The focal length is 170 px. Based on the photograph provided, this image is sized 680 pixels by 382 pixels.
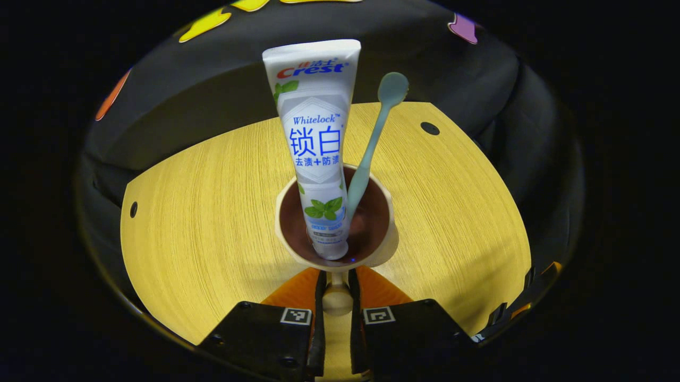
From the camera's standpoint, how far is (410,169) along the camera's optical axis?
0.908 feet

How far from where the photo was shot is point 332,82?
0.056 meters

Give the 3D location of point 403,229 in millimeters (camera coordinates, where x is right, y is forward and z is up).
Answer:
(92, 226, -57)

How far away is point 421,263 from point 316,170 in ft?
0.713

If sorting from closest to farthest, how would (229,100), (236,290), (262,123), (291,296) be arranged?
1. (291,296)
2. (236,290)
3. (229,100)
4. (262,123)

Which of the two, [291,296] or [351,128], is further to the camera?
[351,128]

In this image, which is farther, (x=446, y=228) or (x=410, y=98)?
(x=410, y=98)

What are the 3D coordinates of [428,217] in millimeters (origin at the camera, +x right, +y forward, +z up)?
(140, 236, -41)

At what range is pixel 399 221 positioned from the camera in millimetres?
231

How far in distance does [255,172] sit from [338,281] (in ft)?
0.772

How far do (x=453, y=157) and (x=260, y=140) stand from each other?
40.9 cm

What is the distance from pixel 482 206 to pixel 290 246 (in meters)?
0.347

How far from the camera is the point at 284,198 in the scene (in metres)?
0.111

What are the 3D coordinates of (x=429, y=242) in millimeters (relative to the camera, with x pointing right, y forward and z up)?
(134, 217, -81)

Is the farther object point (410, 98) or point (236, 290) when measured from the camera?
point (410, 98)

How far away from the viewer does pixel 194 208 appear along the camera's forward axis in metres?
0.227

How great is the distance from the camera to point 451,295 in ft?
0.566

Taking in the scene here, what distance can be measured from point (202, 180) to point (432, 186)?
1.414 ft

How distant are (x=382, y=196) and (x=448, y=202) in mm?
207

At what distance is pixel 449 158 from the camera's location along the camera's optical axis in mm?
300

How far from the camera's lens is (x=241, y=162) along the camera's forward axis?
0.893 feet

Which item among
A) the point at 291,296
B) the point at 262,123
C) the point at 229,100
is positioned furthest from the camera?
the point at 262,123

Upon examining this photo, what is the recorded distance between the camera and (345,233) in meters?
0.108
